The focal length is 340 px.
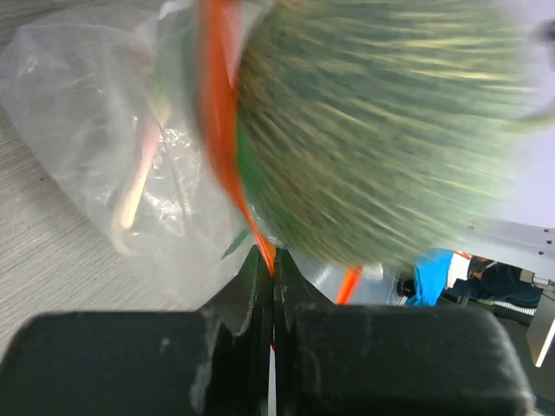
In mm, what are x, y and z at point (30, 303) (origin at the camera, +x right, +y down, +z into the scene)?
(-189, 72, 257)

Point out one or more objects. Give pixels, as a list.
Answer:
- zipper (219,94)

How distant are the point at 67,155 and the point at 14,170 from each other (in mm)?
36

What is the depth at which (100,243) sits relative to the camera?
290 mm

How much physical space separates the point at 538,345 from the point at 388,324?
50.82 inches

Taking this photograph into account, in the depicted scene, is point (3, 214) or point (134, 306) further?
point (134, 306)

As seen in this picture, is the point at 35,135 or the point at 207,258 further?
the point at 207,258

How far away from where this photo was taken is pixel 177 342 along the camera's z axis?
32 mm

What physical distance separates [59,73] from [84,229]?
12.0 cm

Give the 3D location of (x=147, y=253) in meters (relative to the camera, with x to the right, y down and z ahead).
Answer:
(-0.127, 0.042, 0.330)

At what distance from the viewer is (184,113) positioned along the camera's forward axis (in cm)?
33.0

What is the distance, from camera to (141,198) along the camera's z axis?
315mm

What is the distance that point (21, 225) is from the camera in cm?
24.2

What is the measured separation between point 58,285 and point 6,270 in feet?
0.126

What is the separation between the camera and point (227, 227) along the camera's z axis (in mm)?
403

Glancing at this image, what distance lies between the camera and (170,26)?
0.985 feet

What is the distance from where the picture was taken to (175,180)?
13.25 inches

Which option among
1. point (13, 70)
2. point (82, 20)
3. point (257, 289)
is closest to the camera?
point (257, 289)
